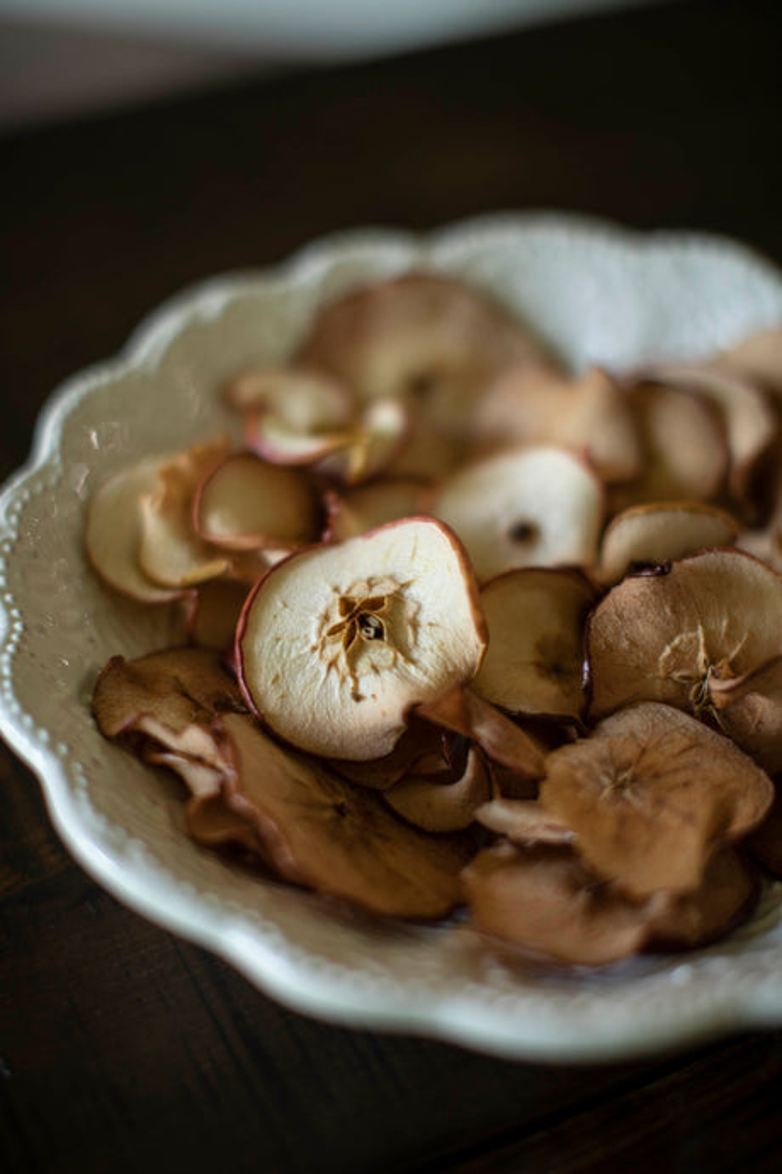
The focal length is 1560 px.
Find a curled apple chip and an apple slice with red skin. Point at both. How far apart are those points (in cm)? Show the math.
Curled apple chip: pixel (595, 909), depth ≈ 33.2 cm
Apple slice with red skin: pixel (359, 637), depth ≈ 36.2 cm
Gap across the image ≈ 7.6 cm
Depth gap = 36.2 − 33.2 = 3.0 cm
Total distance = √(gap across the image² + depth gap²) = √(7.6² + 3.0²) = 8.2 cm
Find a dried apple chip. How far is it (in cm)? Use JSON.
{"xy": [335, 831], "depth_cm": 34.6}
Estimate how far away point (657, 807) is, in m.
0.339
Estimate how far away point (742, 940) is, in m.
0.336
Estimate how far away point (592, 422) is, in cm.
43.5
